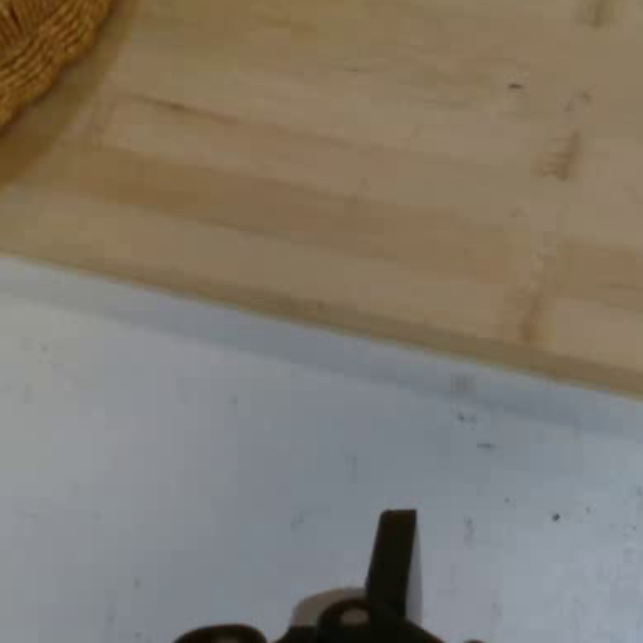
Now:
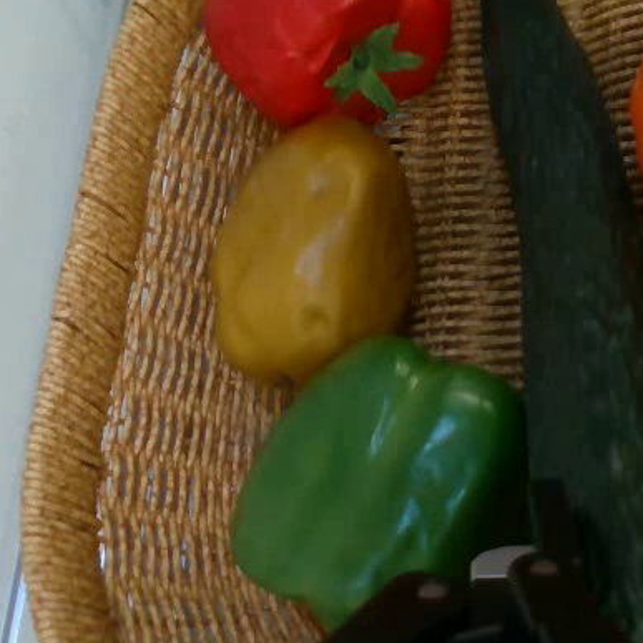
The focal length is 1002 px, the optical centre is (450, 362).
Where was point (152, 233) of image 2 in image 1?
out of view
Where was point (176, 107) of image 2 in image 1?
out of view
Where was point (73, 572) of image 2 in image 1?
out of view
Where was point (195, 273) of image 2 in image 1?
out of view
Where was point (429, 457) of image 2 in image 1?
out of view
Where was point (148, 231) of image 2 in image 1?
out of view
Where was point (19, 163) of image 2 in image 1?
out of view
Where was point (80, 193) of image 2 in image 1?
out of view
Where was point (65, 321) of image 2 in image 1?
out of view
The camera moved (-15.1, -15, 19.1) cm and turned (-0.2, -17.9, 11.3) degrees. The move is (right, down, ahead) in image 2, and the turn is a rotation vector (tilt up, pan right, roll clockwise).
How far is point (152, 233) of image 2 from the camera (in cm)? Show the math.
Same point in image 1: out of view, so can't triangulate
Depth ≈ 34.0 cm
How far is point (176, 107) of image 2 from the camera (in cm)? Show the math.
Same point in image 1: out of view, so can't triangulate
Depth ≈ 35.1 cm
